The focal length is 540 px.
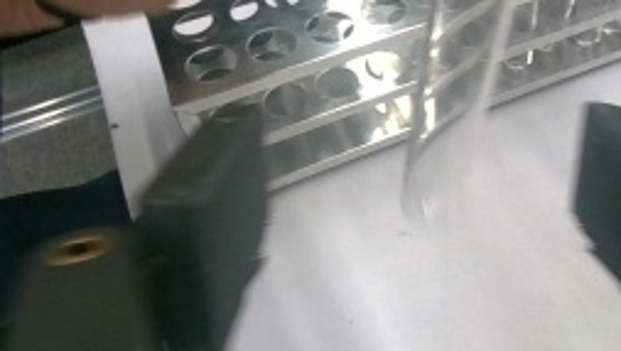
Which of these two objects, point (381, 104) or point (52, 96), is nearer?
point (381, 104)

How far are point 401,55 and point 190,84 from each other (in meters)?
0.093

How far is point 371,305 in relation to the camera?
215 mm

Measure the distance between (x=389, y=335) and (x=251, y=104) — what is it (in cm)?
10.9

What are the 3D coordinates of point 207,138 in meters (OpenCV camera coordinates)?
(-0.017, -0.006, 0.091)

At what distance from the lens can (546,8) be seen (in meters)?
0.236

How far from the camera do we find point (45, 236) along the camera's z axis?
314 mm

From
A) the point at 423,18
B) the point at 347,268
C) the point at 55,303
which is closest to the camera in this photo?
the point at 55,303

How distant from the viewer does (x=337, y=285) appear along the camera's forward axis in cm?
22.2

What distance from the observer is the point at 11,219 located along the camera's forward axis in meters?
0.324

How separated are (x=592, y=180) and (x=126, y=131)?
0.822ft

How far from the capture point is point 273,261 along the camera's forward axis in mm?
234

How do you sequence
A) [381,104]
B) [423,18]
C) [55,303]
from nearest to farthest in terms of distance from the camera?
[55,303]
[423,18]
[381,104]

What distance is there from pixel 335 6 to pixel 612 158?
0.503 ft

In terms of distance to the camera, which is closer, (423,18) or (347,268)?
(423,18)

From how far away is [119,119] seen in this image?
0.298 m

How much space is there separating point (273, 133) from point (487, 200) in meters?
0.099

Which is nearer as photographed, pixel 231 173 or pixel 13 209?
pixel 231 173

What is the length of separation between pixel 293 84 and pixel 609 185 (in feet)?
0.541

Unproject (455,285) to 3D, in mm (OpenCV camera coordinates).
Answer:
(59, 45, 214)

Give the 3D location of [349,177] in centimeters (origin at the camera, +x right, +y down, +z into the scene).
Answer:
(1.9, 0.1, 25.3)

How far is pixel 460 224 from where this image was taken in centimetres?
23.0

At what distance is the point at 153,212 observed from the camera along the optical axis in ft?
0.245
